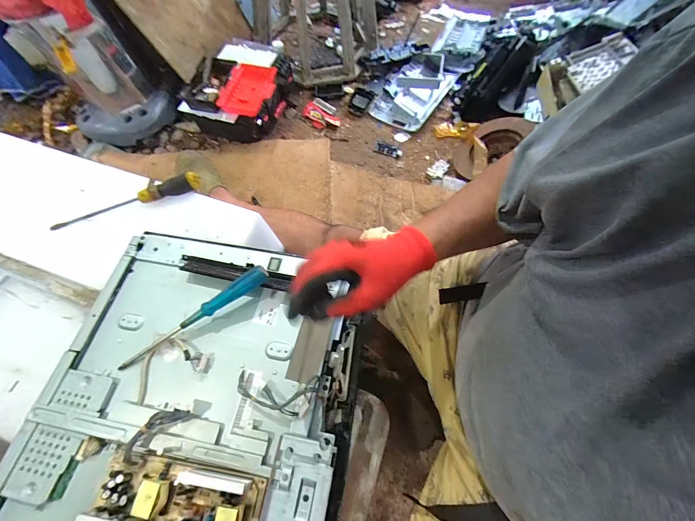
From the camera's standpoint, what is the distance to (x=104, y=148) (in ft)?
3.583

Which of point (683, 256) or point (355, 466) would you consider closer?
point (683, 256)

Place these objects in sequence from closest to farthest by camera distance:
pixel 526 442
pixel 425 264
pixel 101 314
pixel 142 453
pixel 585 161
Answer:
pixel 585 161, pixel 526 442, pixel 425 264, pixel 142 453, pixel 101 314

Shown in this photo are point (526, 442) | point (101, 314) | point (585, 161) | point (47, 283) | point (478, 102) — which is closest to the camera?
point (585, 161)

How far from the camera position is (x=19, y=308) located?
535 mm

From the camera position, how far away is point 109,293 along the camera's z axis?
0.499m

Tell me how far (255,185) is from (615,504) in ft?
3.269

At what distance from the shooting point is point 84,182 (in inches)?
25.17

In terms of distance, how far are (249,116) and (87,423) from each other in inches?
33.35

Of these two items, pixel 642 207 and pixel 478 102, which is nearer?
pixel 642 207

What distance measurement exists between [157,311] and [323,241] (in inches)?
13.46

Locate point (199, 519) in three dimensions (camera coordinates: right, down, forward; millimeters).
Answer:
(-171, 299, 357)

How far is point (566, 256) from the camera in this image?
0.816 feet

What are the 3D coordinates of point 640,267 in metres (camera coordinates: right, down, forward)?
(0.193, 0.005, 0.203)

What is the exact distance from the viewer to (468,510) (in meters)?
0.381

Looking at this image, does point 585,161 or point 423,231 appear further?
point 423,231

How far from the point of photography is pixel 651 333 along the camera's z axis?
0.205 metres

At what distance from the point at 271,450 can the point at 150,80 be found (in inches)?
48.49

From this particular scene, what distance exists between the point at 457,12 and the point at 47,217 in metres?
1.707

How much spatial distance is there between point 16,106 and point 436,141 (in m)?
1.605

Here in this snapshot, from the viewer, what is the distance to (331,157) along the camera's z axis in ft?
3.414

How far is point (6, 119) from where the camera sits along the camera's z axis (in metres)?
1.170

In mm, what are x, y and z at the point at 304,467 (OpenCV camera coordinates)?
(-53, 254, 379)
